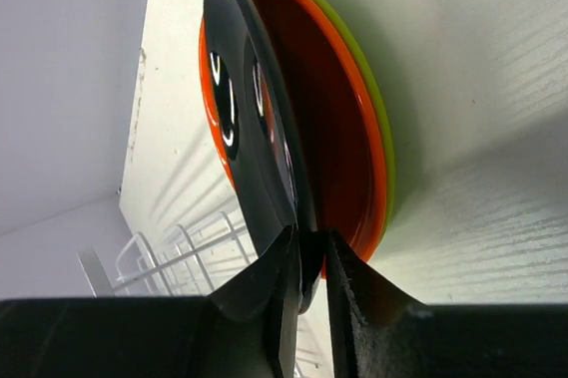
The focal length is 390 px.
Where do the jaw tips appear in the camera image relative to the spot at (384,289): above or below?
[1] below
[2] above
[2] above
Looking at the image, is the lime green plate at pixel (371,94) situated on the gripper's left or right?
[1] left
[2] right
[2] right
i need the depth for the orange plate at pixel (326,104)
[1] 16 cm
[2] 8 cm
[1] 16 cm
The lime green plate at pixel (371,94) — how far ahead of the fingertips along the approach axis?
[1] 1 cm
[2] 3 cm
[2] 3 cm
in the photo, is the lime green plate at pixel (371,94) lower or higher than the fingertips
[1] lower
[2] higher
[2] higher
